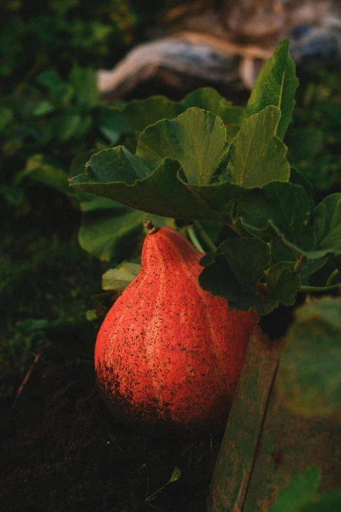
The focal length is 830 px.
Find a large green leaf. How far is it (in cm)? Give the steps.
Location: (184, 168)
Endpoints: (70, 182), (284, 152)
Span in pixels = sqrt((284 - 70)**2 + (182 - 152)**2) = 216 px
Actual span ~ 20.1 cm
Depth = focal length * actual span / span in pixels = 830 * 20.1 / 216 = 77.2 cm
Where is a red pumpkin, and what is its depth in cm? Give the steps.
Location: (171, 344)
Endpoints: (169, 228), (173, 428)
Span in pixels = sqrt((173 - 169)**2 + (428 - 228)**2) = 200 px
Actual span ~ 20.5 cm
Depth = focal length * actual span / span in pixels = 830 * 20.5 / 200 = 85.1 cm
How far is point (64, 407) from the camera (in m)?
0.984
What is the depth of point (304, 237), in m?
0.737
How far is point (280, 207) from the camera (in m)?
0.719
